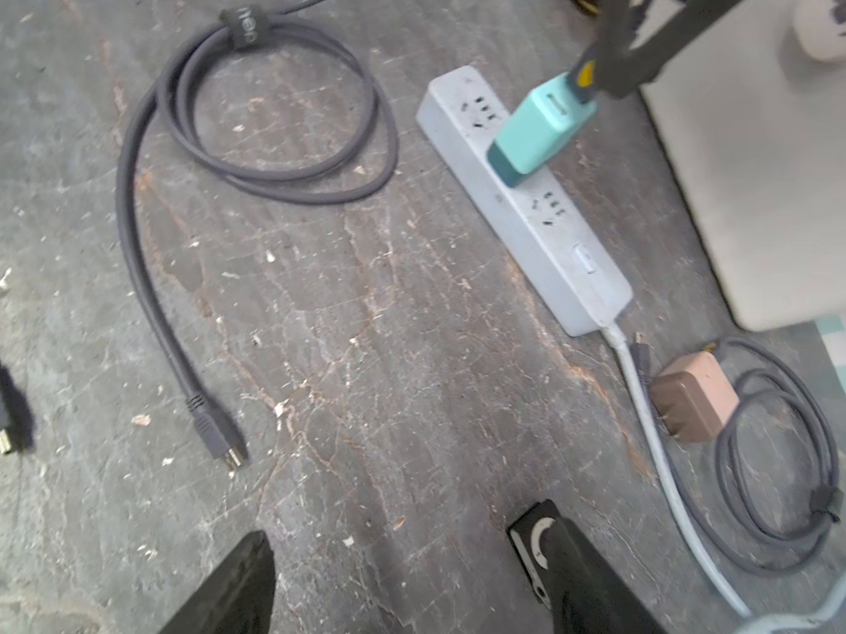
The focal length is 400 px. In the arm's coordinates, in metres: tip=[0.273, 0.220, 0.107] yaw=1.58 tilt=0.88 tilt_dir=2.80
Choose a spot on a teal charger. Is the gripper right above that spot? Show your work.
Teal charger: at (551, 114)
Going straight down, the gripper lands at: (320, 527)
Offset right in the picture ≈ 0.086 m
Offset up in the picture ≈ 0.179 m
Picture right, in the arm's axes = (cos(yaw), sin(yaw)) = (cos(1.58), sin(1.58)) = (-0.009, 1.000)
Picture up, in the arm's axes = (-sin(yaw), cos(yaw)) = (-1.000, -0.009)
Move = offset right × picture right + offset up × picture up = 0.086 × (-0.009, 1.000) + 0.179 × (-1.000, -0.009) = (-0.180, 0.084) m
New position = tip + move = (0.273, 0.220) + (-0.180, 0.084) = (0.093, 0.304) m
Distance to move = √((-0.180)² + 0.084²) = 0.199 m
Lined up (within 0.02 m)? 0.199 ≥ 0.02, so no
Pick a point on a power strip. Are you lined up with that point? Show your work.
Power strip: at (536, 219)
Going straight down, the gripper lands at: (320, 527)
Offset right in the picture ≈ 0.110 m
Offset up in the picture ≈ 0.158 m
Picture right, in the arm's axes = (cos(yaw), sin(yaw)) = (cos(1.58), sin(1.58)) = (-0.009, 1.000)
Picture up, in the arm's axes = (-sin(yaw), cos(yaw)) = (-1.000, -0.009)
Move = offset right × picture right + offset up × picture up = 0.110 × (-0.009, 1.000) + 0.158 × (-1.000, -0.009) = (-0.159, 0.109) m
New position = tip + move = (0.273, 0.220) + (-0.159, 0.109) = (0.114, 0.329) m
Distance to move = √((-0.159)² + 0.109²) = 0.193 m
Lined up (within 0.02 m)? 0.193 ≥ 0.02, so no
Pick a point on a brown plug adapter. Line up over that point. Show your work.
Brown plug adapter: at (691, 391)
Going straight down, the gripper lands at: (320, 527)
Offset right in the picture ≈ 0.224 m
Offset up in the picture ≈ 0.070 m
Picture right, in the arm's axes = (cos(yaw), sin(yaw)) = (cos(1.58), sin(1.58)) = (-0.009, 1.000)
Picture up, in the arm's axes = (-sin(yaw), cos(yaw)) = (-1.000, -0.009)
Move = offset right × picture right + offset up × picture up = 0.224 × (-0.009, 1.000) + 0.070 × (-1.000, -0.009) = (-0.072, 0.223) m
New position = tip + move = (0.273, 0.220) + (-0.072, 0.223) = (0.201, 0.443) m
Distance to move = √((-0.072)² + 0.223²) = 0.234 m
Already lined up (within 0.02 m)? 0.234 ≥ 0.02, so no
